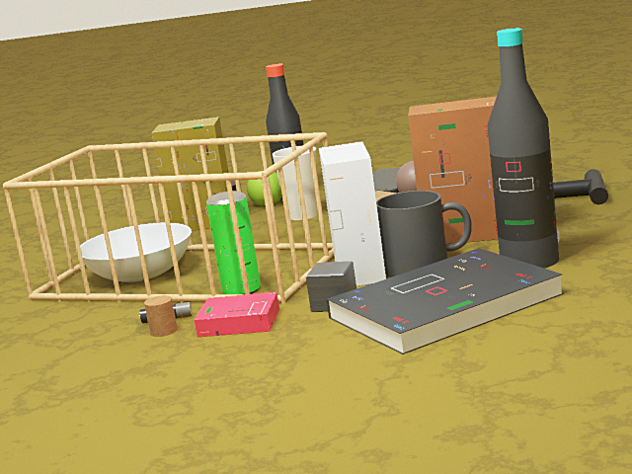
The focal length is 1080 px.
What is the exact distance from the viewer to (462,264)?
1.365m

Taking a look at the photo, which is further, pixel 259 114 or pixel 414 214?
pixel 259 114

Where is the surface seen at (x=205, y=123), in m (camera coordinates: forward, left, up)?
(1.745, 0.177, 0.182)

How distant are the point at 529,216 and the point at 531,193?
3.1cm

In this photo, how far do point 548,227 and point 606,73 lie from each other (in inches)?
53.83

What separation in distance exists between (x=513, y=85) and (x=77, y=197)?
0.700 m

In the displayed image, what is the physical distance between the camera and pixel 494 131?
4.423 feet

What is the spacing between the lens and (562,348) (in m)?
1.143

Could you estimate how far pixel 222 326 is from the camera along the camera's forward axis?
4.306 feet

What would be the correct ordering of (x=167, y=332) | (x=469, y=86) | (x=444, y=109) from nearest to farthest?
(x=167, y=332), (x=444, y=109), (x=469, y=86)

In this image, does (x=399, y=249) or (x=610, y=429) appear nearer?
(x=610, y=429)

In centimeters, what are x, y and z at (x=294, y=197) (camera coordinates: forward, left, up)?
(174.5, 3.4, 6.3)

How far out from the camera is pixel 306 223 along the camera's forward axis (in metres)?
1.462

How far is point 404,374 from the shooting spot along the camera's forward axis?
3.725ft

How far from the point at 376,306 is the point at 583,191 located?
53.4cm

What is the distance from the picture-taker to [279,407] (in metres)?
1.102

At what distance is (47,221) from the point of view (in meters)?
1.987
